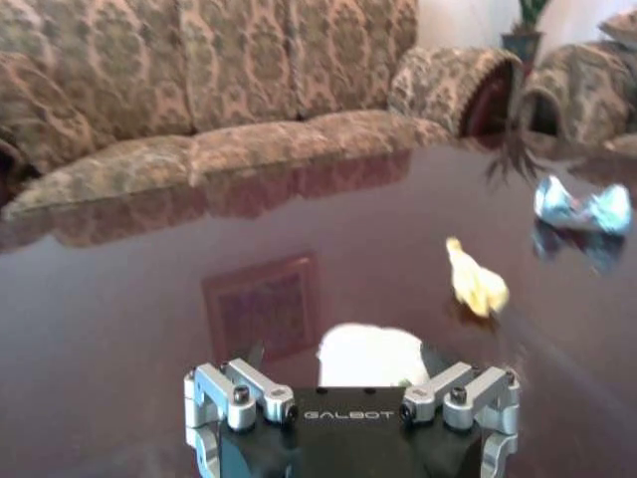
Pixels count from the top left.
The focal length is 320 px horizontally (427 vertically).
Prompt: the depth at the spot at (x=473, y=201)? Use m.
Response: 0.613

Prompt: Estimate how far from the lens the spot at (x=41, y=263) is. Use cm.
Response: 51.6

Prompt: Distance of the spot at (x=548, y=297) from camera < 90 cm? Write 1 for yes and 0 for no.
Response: 1

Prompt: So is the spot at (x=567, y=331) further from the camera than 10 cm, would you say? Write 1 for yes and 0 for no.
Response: 1

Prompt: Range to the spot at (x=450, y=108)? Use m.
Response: 1.395

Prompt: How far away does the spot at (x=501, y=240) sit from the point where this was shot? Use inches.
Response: 19.4

